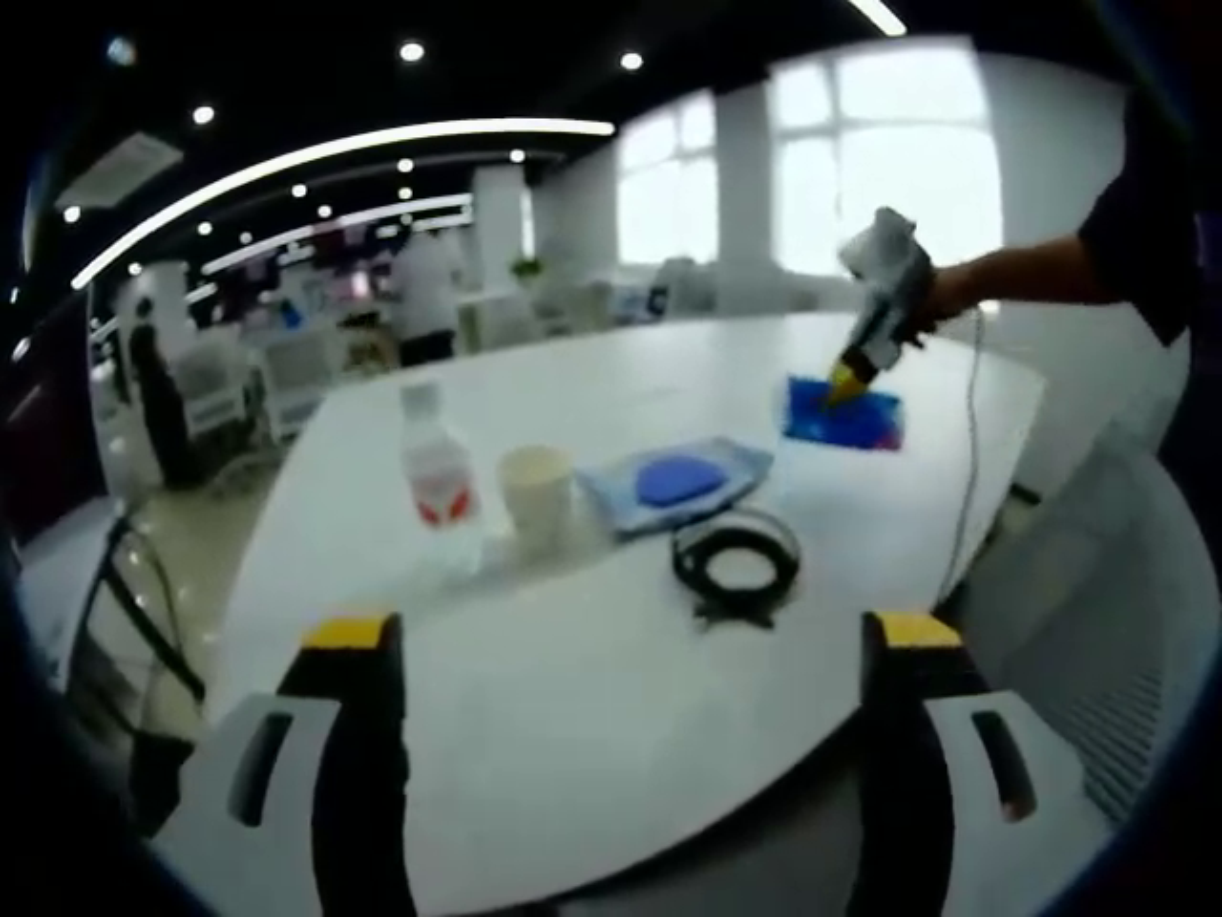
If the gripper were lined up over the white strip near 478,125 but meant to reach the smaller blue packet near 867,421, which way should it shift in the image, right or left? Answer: right
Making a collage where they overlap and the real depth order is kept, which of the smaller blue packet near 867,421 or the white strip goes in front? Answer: the smaller blue packet
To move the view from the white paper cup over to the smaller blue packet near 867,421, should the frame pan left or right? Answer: right
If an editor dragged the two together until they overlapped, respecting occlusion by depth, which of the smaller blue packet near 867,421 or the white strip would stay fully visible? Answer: the smaller blue packet
